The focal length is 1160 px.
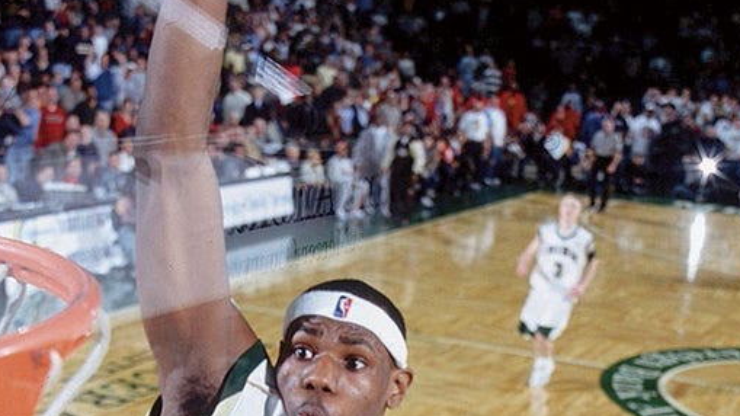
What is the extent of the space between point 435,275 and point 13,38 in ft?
13.5

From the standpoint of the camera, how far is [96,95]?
8.79 metres

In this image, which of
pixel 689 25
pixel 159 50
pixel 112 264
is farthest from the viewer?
pixel 689 25

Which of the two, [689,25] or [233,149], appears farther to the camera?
[689,25]

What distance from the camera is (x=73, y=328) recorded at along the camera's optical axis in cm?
167

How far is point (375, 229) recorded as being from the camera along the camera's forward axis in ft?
41.3

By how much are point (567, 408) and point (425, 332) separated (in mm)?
1776

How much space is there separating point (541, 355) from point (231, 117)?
4.54m

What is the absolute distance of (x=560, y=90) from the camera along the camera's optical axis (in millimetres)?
21076

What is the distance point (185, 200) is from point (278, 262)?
9.00 metres

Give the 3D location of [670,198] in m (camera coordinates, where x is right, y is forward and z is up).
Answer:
(4.38, 16.97, 0.13)

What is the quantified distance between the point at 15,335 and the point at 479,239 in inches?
431

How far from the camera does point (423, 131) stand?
14622mm

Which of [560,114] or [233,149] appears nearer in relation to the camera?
[233,149]

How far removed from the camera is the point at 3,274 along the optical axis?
215cm

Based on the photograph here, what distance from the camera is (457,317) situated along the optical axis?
351 inches

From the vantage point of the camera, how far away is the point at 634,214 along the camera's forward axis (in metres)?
15.3

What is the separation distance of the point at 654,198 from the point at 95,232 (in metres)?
10.6

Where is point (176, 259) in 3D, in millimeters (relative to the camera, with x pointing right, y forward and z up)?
(-289, 1721, -77)

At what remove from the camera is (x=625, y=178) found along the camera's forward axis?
56.8 feet

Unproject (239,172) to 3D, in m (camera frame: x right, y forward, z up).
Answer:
(-1.16, 10.25, 0.31)

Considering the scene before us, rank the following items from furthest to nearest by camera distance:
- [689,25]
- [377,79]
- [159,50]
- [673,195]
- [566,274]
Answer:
[689,25], [673,195], [377,79], [566,274], [159,50]

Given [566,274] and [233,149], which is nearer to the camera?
[566,274]
